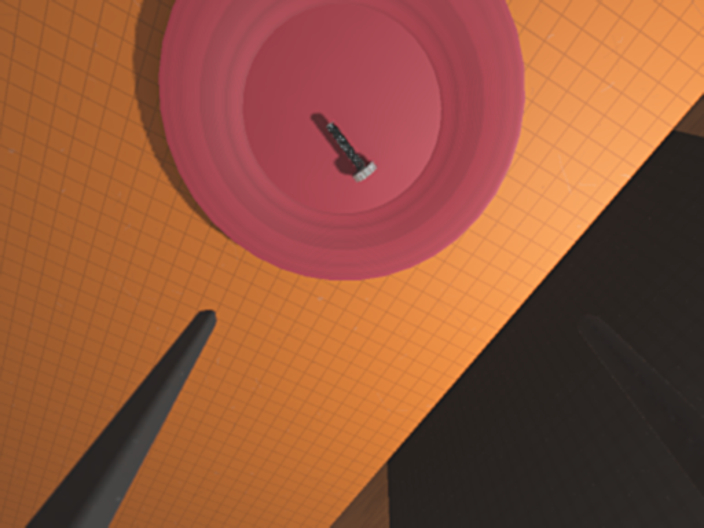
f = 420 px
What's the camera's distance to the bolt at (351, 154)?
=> 29.9 centimetres.
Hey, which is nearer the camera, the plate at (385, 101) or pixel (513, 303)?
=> The plate at (385, 101).
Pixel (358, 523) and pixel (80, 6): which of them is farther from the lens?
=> Pixel (358, 523).
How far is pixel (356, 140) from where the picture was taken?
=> 30.7 centimetres.
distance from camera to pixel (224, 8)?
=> 26.5 centimetres.
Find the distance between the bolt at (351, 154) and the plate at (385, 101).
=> 4.4 centimetres.
